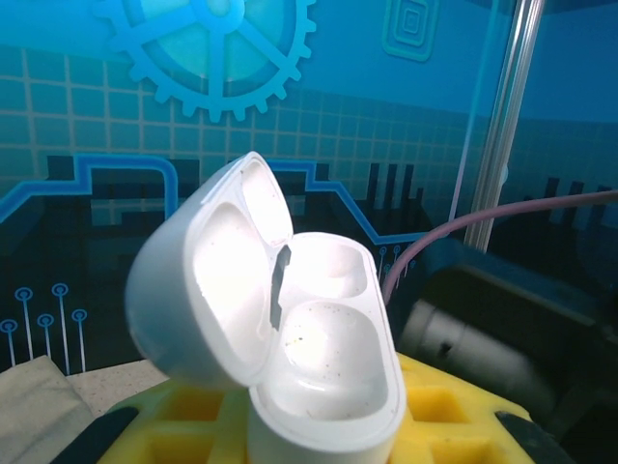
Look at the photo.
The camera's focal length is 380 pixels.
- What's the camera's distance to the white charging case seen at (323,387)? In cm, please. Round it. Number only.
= 6
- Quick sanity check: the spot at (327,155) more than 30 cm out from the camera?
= yes
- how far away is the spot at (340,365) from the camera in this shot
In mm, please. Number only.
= 60
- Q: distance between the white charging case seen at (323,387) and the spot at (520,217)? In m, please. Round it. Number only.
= 0.85
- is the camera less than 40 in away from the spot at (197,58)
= yes
